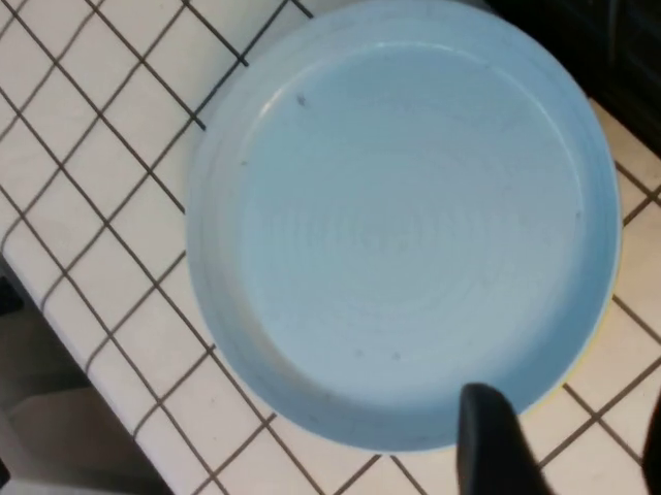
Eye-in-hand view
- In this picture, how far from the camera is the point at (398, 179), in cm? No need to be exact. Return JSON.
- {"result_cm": 32}
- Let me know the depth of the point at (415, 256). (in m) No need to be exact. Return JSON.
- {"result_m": 0.31}
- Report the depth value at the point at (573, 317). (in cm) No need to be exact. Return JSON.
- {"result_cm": 28}
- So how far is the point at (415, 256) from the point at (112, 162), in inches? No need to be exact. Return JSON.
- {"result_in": 8}
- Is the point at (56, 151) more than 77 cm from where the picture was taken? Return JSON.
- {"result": false}
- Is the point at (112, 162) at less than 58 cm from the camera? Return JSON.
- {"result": true}
